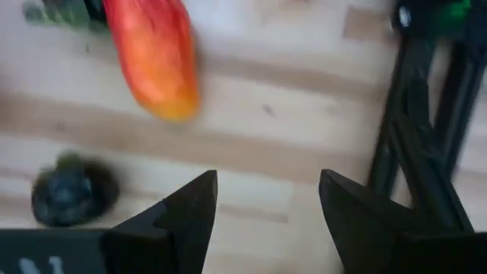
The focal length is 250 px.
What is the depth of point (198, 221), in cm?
8.0
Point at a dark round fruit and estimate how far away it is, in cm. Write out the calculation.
Location: (74, 191)
Edge pixels: (52, 170), (93, 219)
Apparent size = sqrt((93 - 52)^2 + (219 - 170)^2) = 64 px
Real size: about 5.2 cm
Distance = focal length * real size / apparent size = 250 * 5.2 / 64 = 20.3 cm
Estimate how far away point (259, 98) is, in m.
0.244
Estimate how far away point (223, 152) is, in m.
0.251
